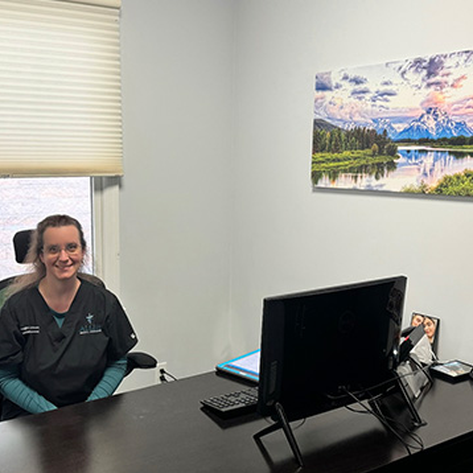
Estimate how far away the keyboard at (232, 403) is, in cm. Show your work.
Edge pixels: (201, 407), (257, 393)
True size ~ 18.4 cm
Size in the image = sqrt((257 - 201)**2 + (407 - 393)**2) = 58 px
Focal length ~ 640 px
Depth = focal length * true size / size in the image = 640 * 18.4 / 58 = 203.0 cm
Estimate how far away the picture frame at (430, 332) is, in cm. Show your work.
Edge pixels: (436, 316), (436, 358)
True size ~ 16.7 cm
Size in the image = 358 - 316 = 42 px
Depth = focal length * true size / size in the image = 640 * 16.7 / 42 = 254.5 cm
